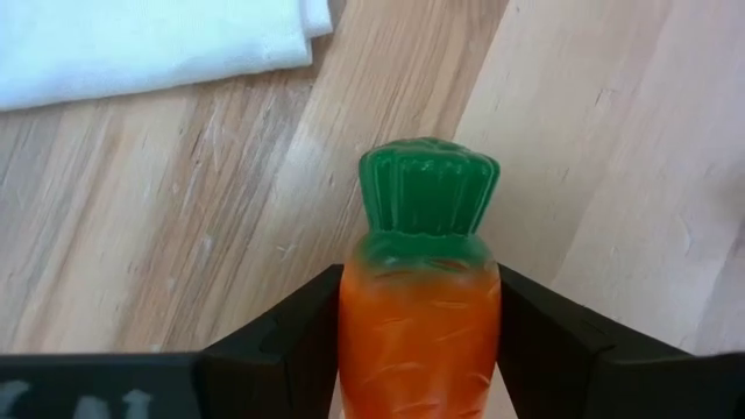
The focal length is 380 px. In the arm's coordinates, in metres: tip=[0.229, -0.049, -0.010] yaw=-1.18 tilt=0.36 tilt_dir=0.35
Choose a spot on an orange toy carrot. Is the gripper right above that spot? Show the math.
Orange toy carrot: pixel (419, 314)
Spot straight below the gripper: (411, 279)
Offset right in the picture ≈ -0.001 m
Offset up in the picture ≈ -0.003 m
Picture right, in the arm's axes = (cos(yaw), sin(yaw)) = (cos(-1.18), sin(-1.18)) = (0.381, -0.925)
Picture up, in the arm's axes = (-sin(yaw), cos(yaw)) = (0.925, 0.381)
Move = offset right × picture right + offset up × picture up = -0.001 × (0.381, -0.925) + (-0.003) × (0.925, 0.381) = (-0.003, 0.000) m
Target = tip + move = (0.229, -0.049) + (-0.003, 0.000) = (0.226, -0.049) m
Distance to move = √((-0.003)² + 0.000²) = 0.003 m
Lined up (within 0.02 m)? 0.003 < 0.02, so yes
